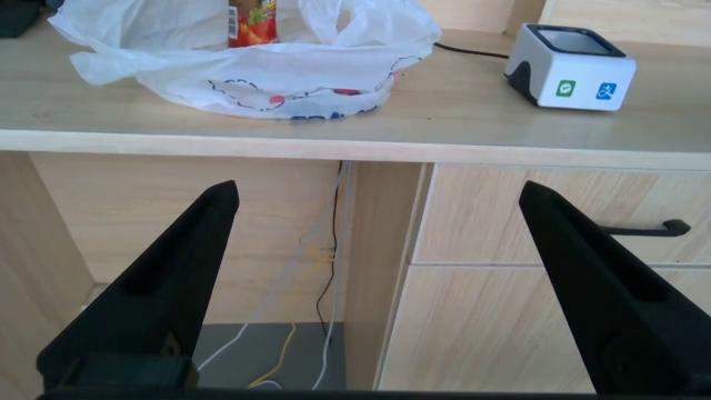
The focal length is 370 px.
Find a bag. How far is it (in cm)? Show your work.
Pixel: (278, 67)
Opposite edges: (70, 59), (421, 59)
Apparent size = 421 - 70 = 351 px
Actual size ~ 30.5 cm
Distance from the camera = focal length * actual size / apparent size = 370 * 30.5 / 351 = 32.2 cm
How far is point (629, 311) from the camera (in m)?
0.08
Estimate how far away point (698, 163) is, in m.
0.36
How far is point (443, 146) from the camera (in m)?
0.32
